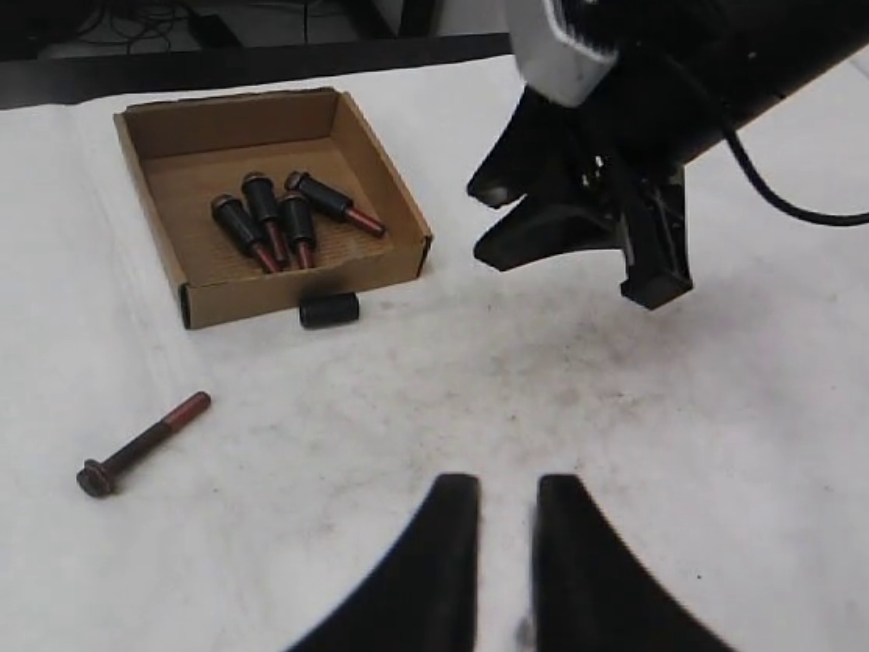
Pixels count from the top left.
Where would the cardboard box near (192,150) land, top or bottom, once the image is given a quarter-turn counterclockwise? Bottom
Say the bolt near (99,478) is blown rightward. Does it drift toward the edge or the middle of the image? The middle
